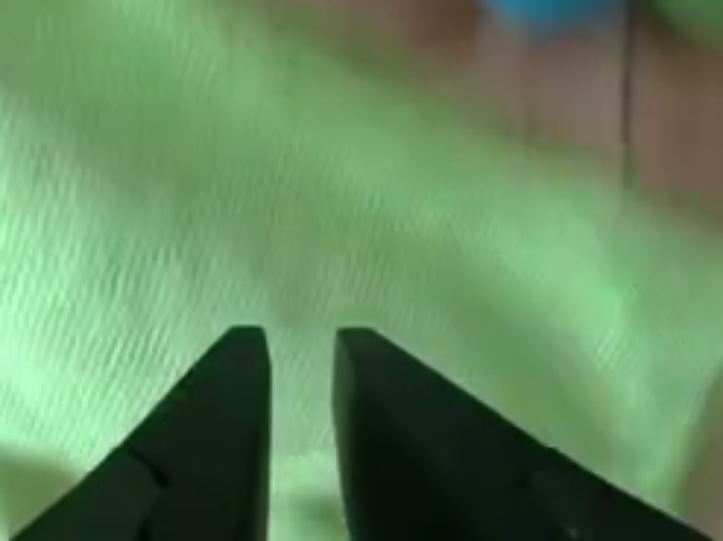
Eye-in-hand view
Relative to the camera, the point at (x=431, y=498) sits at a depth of 7.4 centimeters.
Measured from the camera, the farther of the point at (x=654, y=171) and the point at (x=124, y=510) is the point at (x=654, y=171).
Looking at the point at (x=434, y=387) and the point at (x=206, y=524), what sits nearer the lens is the point at (x=206, y=524).
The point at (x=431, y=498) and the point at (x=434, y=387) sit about 1.7 centimeters from each other.
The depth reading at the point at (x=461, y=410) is 8.4 centimeters.
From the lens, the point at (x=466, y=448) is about 7.7 centimeters away.
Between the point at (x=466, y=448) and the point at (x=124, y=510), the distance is 2.8 centimeters.
